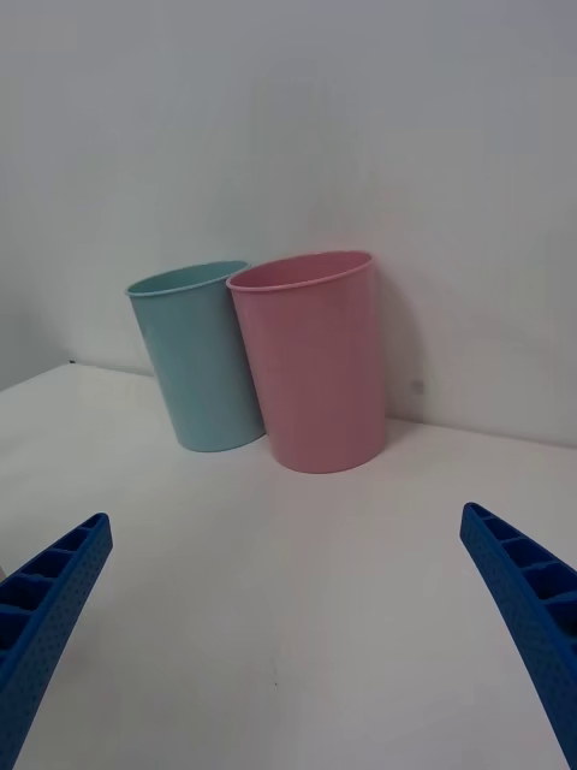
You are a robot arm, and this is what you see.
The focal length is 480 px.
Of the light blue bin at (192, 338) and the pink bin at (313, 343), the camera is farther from the light blue bin.
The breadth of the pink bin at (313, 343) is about 146 millimetres.
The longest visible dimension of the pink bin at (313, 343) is 263 millimetres.
